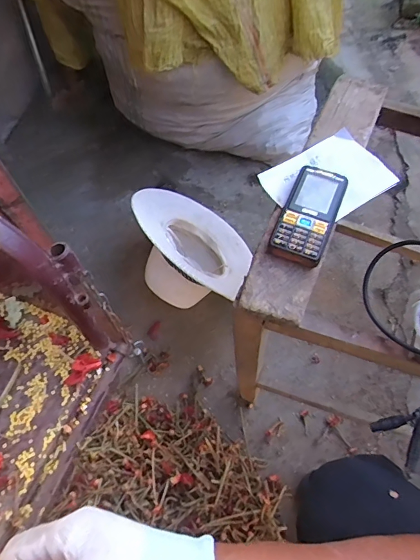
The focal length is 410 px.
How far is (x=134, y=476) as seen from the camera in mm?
670

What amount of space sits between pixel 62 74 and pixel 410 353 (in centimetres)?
123.8

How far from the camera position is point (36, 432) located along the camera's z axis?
1.353 feet

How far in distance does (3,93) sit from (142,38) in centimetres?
59.9

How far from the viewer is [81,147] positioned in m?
1.175

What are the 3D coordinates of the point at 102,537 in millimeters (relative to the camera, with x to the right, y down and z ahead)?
(-65, 154, 243)

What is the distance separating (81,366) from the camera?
431mm

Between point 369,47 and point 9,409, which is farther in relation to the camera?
point 369,47

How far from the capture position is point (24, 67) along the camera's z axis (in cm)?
115.0

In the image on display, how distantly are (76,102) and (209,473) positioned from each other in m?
1.104

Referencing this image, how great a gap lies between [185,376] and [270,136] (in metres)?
0.615

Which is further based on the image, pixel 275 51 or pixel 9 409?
pixel 275 51

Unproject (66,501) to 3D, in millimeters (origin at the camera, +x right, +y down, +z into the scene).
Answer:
(-221, 339, 623)

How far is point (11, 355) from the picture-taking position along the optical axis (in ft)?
1.484

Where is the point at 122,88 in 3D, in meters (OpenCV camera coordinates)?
(-0.214, -0.470, 0.997)

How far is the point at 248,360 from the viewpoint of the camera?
1.873ft

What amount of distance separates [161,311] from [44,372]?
1.529 ft

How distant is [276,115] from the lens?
993 mm

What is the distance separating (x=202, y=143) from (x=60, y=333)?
2.502 feet

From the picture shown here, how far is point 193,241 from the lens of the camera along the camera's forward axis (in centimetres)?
90.8

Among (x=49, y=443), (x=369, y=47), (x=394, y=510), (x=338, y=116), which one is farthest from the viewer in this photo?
(x=369, y=47)

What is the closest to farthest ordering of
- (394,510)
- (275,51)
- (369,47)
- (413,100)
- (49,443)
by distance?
(394,510)
(49,443)
(275,51)
(413,100)
(369,47)

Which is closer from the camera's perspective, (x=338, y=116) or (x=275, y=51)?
(x=338, y=116)
